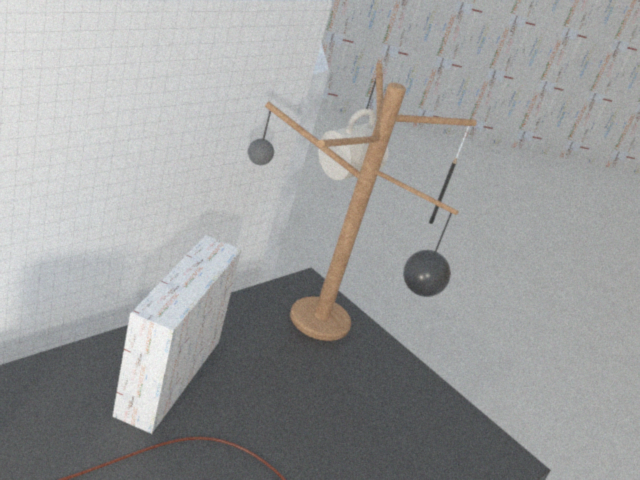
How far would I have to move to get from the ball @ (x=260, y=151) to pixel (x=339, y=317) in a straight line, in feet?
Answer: 1.0 feet
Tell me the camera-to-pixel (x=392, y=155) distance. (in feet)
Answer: 12.0 feet
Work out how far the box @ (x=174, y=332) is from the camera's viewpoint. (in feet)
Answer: 3.1 feet
